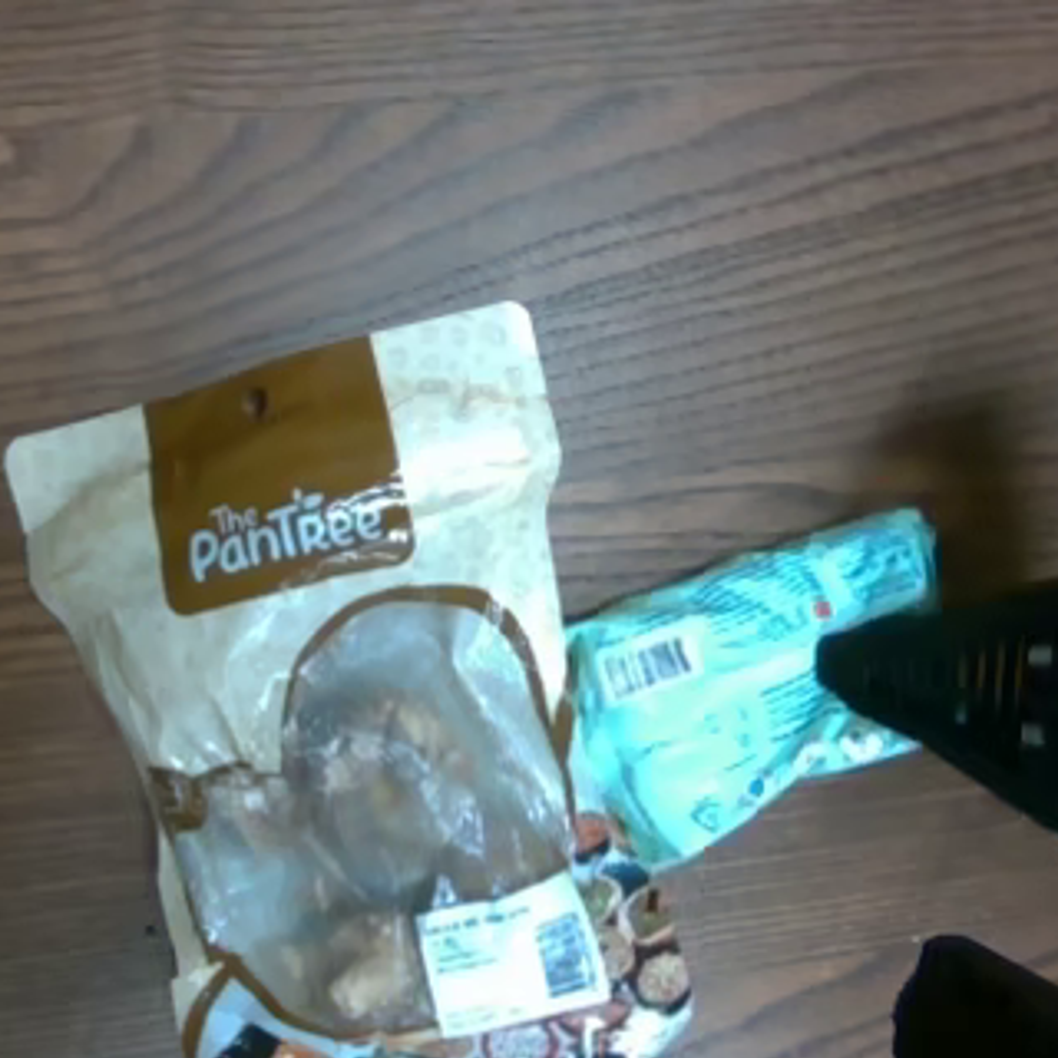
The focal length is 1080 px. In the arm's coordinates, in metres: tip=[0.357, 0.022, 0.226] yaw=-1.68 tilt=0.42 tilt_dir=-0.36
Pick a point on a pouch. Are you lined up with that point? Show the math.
Pouch: at (358, 729)
Where the gripper would land: (306, 682)
Gap right in the picture ≈ 0.015 m
Gap up in the picture ≈ -0.013 m
Picture right, in the arm's axes = (cos(yaw), sin(yaw)) = (cos(-1.68), sin(-1.68)) = (-0.109, -0.994)
Picture up, in the arm's axes = (-sin(yaw), cos(yaw)) = (0.994, -0.109)
Move = gap right × picture right + gap up × picture up = 0.015 × (-0.109, -0.994) + (-0.013) × (0.994, -0.109) = (-0.015, -0.013) m
Target = tip + move = (0.357, 0.022) + (-0.015, -0.013) = (0.342, 0.009) m
Length of the move = √((-0.015)² + (-0.013)²) = 0.01985 m
Lined up (within 0.02 m)? 0.01985 < 0.02, so yes
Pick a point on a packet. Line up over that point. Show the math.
Packet: at (735, 676)
Where the gripper would land: (306, 682)
Gap right in the picture ≈ 0.127 m
Gap up in the picture ≈ 0.001 m
Picture right, in the arm's axes = (cos(yaw), sin(yaw)) = (cos(-1.68), sin(-1.68)) = (-0.109, -0.994)
Picture up, in the arm's axes = (-sin(yaw), cos(yaw)) = (0.994, -0.109)
Move = gap right × picture right + gap up × picture up = 0.127 × (-0.109, -0.994) + 0.001 × (0.994, -0.109) = (-0.013, -0.126) m
Target = tip + move = (0.357, 0.022) + (-0.013, -0.126) = (0.344, -0.104) m
Length of the move = √((-0.013)² + (-0.126)²) = 0.127 m
Lined up before moving (within 0.02 m)? 0.127 ≥ 0.02, so no
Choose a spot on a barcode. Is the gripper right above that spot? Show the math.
Barcode: at (649, 666)
Where the gripper would land: (306, 682)
Gap right in the picture ≈ 0.101 m
Gap up in the picture ≈ 0.003 m
Picture right, in the arm's axes = (cos(yaw), sin(yaw)) = (cos(-1.68), sin(-1.68)) = (-0.109, -0.994)
Picture up, in the arm's axes = (-sin(yaw), cos(yaw)) = (0.994, -0.109)
Move = gap right × picture right + gap up × picture up = 0.101 × (-0.109, -0.994) + 0.003 × (0.994, -0.109) = (-0.008, -0.101) m
Target = tip + move = (0.357, 0.022) + (-0.008, -0.101) = (0.349, -0.079) m
Length of the move = √((-0.008)² + (-0.101)²) = 0.101 m
Lined up (within 0.02 m)? 0.101 ≥ 0.02, so no
